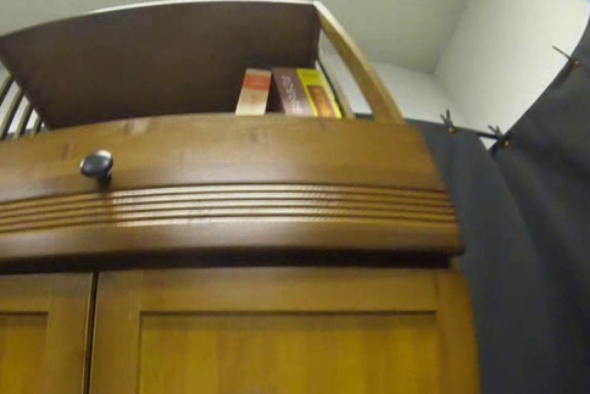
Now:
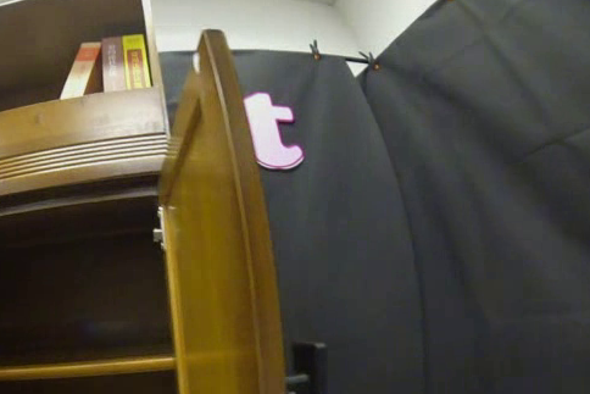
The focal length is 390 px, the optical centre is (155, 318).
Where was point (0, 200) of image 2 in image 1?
[200, 250]
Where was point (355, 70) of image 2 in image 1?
[486, 146]
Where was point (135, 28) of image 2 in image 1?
[307, 62]
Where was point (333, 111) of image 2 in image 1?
[476, 189]
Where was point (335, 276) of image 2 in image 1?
[485, 378]
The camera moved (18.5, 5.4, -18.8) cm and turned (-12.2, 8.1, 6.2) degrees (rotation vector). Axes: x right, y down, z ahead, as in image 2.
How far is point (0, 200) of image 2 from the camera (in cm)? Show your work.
In image 1: (200, 250)
Lens distortion: too large to triangulate
Estimated depth ~ 45.7 cm
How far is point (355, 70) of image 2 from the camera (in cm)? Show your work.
In image 1: (486, 146)
Lens distortion: too large to triangulate
Estimated depth ~ 95.0 cm
